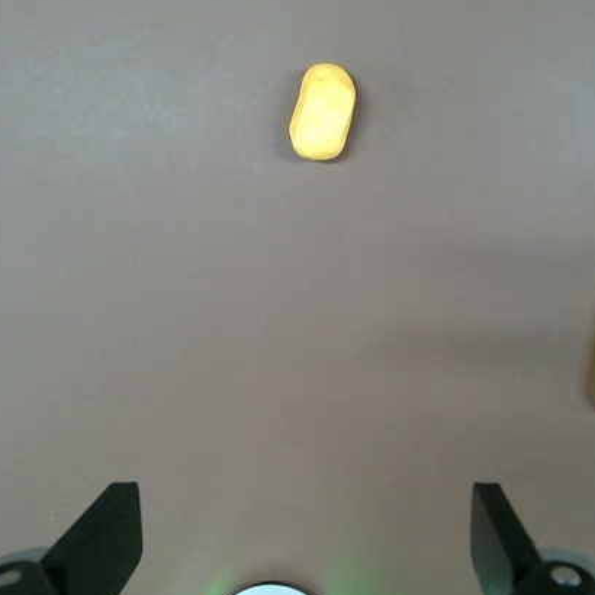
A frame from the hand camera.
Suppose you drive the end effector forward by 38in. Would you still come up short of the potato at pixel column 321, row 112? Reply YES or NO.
NO

